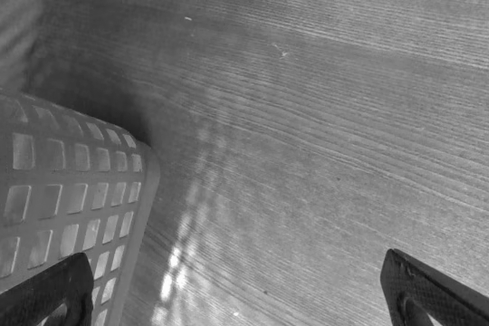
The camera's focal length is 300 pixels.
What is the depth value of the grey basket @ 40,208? 0.195 m
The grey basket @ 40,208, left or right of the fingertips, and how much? Left 0.133 m
